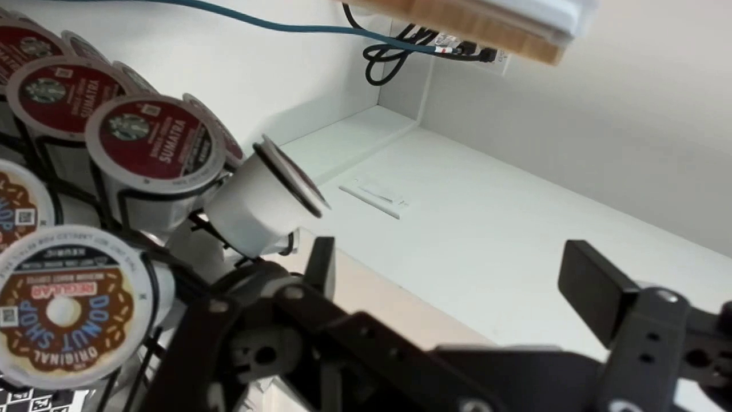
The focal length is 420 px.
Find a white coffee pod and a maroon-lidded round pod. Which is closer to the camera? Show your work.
White coffee pod: at (153, 141), depth: about 16.6 cm
Maroon-lidded round pod: at (62, 86), depth: about 18.7 cm
Depths: 16.6 < 18.7
Closer to the camera: white coffee pod
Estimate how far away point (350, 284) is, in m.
0.567
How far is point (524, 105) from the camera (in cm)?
76.8
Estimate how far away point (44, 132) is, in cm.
17.0
